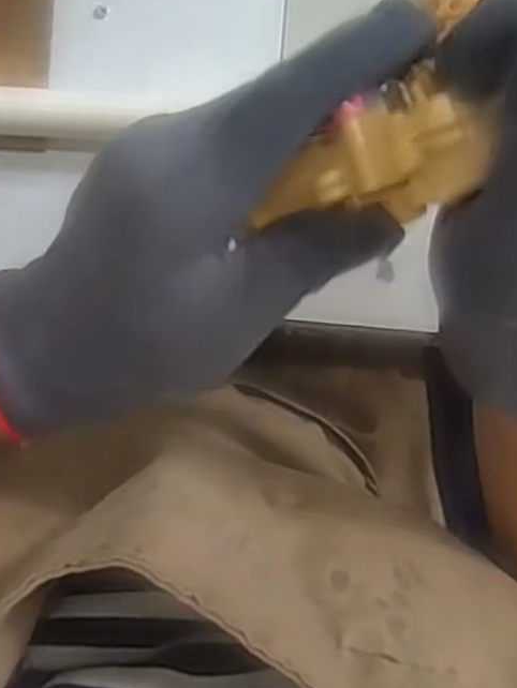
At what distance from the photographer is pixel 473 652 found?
0.830 feet

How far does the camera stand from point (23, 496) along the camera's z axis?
272mm

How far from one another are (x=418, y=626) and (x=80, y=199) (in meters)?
0.154

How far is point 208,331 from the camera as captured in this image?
0.225m

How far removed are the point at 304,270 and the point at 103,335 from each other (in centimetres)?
5.9

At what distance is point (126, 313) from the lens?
8.51 inches

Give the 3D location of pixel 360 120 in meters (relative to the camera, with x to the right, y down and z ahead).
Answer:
(0.025, -0.058, 0.206)

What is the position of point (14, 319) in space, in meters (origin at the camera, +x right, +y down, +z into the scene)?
(-0.074, -0.007, 0.234)

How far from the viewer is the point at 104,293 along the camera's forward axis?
21.8 centimetres

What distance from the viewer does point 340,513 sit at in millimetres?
299

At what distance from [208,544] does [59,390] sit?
2.31 inches

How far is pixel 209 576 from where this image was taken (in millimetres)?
207

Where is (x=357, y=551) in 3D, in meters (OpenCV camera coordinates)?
(0.029, 0.064, 0.278)

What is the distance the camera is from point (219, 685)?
0.772ft

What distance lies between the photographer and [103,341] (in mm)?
222
